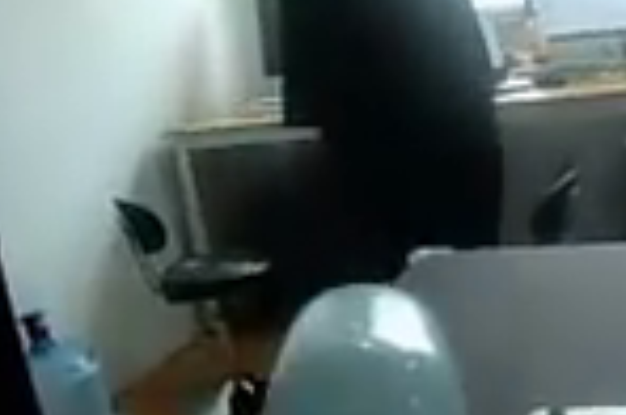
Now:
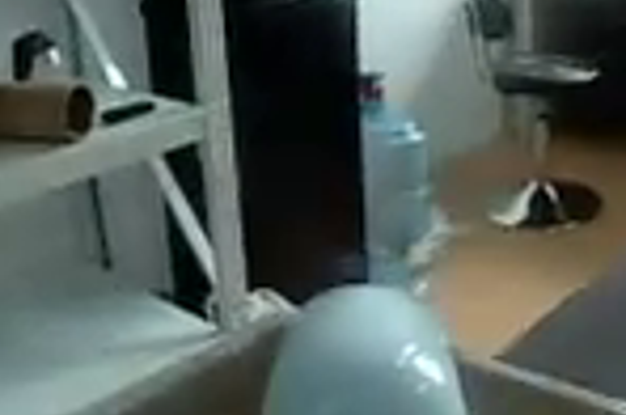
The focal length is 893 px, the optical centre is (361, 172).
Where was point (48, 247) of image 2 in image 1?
out of view
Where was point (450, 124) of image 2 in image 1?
[142, 338]
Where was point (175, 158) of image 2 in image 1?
out of view
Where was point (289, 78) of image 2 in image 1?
out of view
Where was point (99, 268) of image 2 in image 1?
out of view
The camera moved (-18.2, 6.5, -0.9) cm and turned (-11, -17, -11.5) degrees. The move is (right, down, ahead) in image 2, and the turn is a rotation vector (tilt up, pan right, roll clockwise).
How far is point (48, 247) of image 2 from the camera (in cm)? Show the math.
Same point in image 1: out of view, so can't triangulate
Depth ≈ 181.5 cm
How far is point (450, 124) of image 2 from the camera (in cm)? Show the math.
Same point in image 1: (142, 338)
Lens distortion: too large to triangulate
Depth ≈ 276.3 cm
